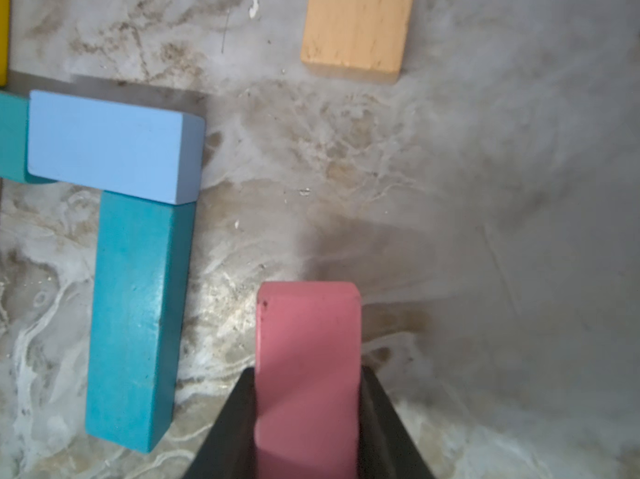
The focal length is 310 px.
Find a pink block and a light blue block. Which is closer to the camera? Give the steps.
Pink block: pixel (306, 314), depth ≈ 8.3 cm
Light blue block: pixel (115, 146), depth ≈ 10.6 cm
Compare the depths: 8.3 < 10.6
Answer: pink block
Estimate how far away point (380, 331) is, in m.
0.11
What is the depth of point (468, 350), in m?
0.10
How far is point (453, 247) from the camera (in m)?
0.10
